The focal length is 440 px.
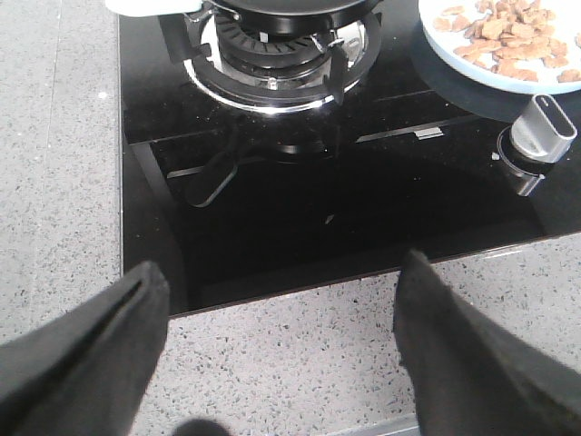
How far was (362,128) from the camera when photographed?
1.200 ft

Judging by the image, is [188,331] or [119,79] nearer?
[188,331]

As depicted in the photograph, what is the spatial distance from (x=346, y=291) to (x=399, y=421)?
0.261ft

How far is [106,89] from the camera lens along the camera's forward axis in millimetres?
404

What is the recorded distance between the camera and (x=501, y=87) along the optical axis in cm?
36.8

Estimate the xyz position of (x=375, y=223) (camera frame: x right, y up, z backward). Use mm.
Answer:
(60, -19, -317)

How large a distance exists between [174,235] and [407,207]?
168 mm

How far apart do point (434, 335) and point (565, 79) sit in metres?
0.372

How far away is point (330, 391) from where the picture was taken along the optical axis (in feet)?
0.854

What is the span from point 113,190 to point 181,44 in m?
0.133

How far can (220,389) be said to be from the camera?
0.263 meters

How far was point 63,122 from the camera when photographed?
383mm

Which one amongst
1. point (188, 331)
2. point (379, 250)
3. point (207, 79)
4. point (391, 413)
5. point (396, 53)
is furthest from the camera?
point (396, 53)

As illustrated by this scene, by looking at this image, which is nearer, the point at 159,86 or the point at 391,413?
the point at 391,413

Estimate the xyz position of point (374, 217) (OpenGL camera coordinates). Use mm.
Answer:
(60, -14, -319)

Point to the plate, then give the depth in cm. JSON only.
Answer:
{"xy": [472, 68], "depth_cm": 36.9}

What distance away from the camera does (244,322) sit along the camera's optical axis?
11.12 inches

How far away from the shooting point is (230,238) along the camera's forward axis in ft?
1.029
